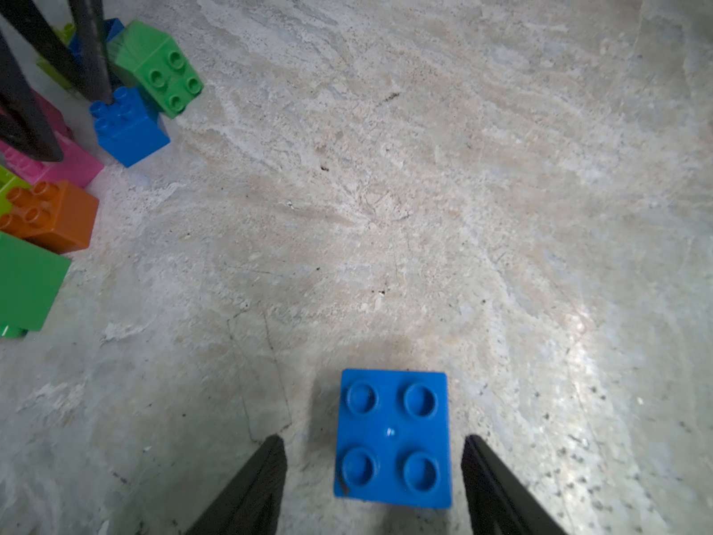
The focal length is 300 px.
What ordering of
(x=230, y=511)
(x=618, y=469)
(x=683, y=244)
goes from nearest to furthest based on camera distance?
(x=230, y=511), (x=618, y=469), (x=683, y=244)

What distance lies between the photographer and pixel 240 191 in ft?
0.582

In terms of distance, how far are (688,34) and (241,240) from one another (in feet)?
0.882

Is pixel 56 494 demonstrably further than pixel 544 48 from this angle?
No

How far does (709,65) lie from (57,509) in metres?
0.367

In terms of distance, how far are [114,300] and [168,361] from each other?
5.0 centimetres

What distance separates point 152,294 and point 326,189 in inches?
4.11

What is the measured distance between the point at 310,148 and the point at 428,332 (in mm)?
120

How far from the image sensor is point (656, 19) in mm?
167

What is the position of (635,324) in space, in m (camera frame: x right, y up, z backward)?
(0.110, -0.021, -0.112)

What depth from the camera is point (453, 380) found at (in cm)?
11.8

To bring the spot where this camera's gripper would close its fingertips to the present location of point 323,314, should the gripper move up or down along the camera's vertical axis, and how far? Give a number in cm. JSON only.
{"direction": "up", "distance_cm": 3.2}

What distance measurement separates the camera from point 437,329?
0.128m

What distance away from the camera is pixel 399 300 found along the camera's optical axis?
0.136m

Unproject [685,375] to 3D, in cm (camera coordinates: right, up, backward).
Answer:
(12.1, -3.7, -10.2)

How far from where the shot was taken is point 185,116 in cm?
21.0

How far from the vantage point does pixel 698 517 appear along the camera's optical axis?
0.290 ft

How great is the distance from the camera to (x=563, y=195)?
0.459ft

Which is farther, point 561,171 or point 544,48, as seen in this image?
point 544,48

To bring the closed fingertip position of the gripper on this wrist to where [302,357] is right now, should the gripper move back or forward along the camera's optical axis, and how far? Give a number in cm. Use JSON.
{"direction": "forward", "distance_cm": 4.0}

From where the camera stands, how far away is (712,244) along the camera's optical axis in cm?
11.6

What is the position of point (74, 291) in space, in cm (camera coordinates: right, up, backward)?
(-15.3, -1.2, -17.2)

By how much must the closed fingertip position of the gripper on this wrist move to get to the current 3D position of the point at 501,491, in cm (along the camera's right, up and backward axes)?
(2.8, 0.4, 2.8)

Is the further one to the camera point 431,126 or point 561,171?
point 431,126

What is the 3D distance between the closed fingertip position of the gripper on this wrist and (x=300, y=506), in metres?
0.044

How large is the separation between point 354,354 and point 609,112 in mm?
176

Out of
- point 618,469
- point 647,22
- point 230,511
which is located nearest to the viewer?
point 230,511
